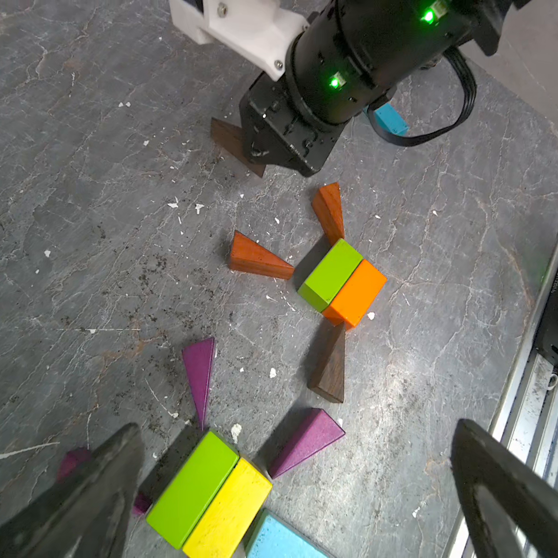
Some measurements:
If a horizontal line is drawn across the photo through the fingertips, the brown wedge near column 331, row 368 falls above it.
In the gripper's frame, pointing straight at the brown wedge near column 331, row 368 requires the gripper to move down.
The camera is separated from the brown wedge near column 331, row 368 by 25.7 cm.
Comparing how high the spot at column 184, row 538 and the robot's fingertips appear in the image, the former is lower.
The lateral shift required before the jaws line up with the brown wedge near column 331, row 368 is 2.8 cm to the right.
